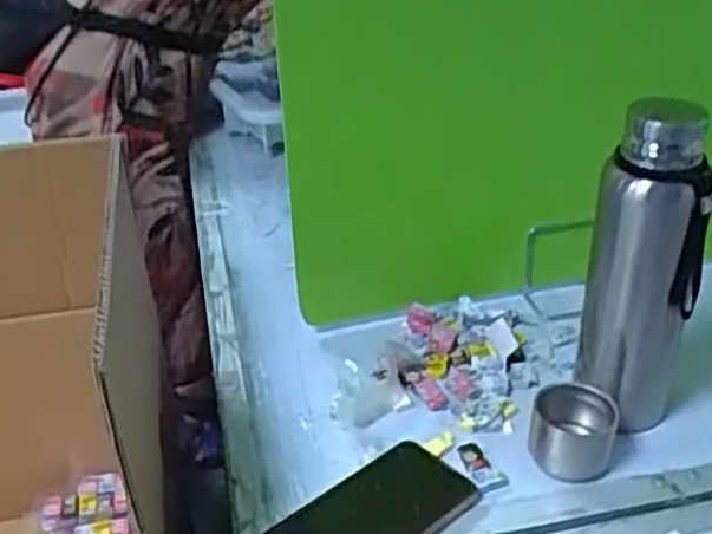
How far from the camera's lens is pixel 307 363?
0.765 metres

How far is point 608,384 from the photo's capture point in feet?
2.237

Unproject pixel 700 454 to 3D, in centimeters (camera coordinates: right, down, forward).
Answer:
(26.9, 14.6, 66.7)

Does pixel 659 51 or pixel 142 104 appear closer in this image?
pixel 659 51

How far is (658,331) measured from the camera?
25.36 inches

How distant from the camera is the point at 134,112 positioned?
107.2 cm

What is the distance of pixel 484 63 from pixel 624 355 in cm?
25.6

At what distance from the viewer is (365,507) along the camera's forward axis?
64.5 centimetres

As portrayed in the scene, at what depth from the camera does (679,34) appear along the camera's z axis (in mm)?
790

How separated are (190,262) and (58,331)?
0.306m

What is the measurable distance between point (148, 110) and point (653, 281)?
703mm

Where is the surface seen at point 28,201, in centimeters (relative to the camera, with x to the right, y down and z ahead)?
(-25.7, -5.1, 67.4)

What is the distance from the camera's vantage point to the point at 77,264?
0.745 meters

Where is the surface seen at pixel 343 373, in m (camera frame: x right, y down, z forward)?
(-0.011, 0.090, 0.724)

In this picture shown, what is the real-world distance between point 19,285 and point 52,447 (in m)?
0.238

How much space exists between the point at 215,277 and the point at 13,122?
2.728 feet

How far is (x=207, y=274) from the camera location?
912mm

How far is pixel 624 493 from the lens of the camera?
2.083 feet

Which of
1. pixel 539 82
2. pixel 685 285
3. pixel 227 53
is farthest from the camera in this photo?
pixel 227 53

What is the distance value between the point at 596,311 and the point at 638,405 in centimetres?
8.2

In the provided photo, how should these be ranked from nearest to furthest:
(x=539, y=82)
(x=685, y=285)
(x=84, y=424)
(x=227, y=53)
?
(x=685, y=285) < (x=539, y=82) < (x=84, y=424) < (x=227, y=53)

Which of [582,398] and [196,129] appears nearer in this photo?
[582,398]

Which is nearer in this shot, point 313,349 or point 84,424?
point 313,349
